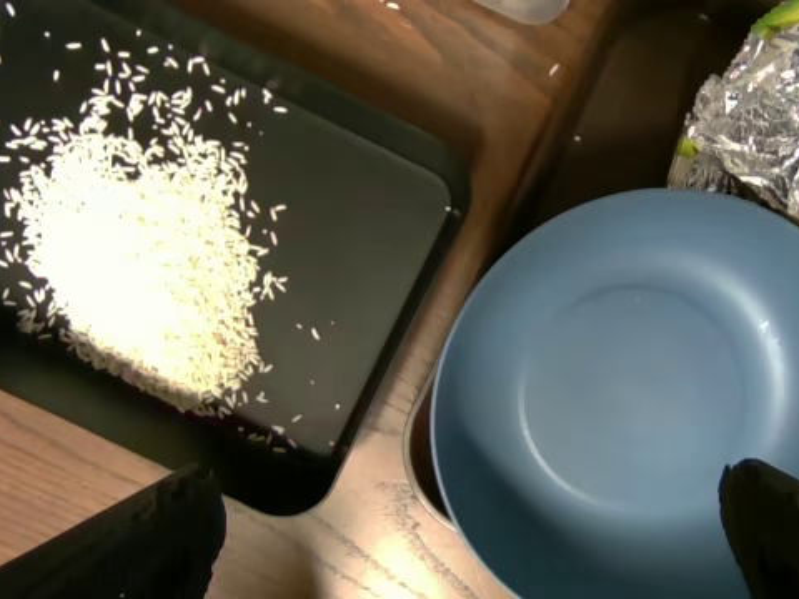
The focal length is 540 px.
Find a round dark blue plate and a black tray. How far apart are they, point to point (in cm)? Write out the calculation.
Round dark blue plate: pixel (666, 351), depth ≈ 27.7 cm
Black tray: pixel (367, 177), depth ≈ 27.1 cm
Difference across the image ≈ 17.6 cm
Depth difference = 27.7 − 27.1 = 0.6 cm
Distance = √(difference across the image² + depth difference²) = √(17.6² + 0.6²) = 17.6 cm
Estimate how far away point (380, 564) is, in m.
0.290
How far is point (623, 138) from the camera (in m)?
0.272
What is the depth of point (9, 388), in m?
0.250
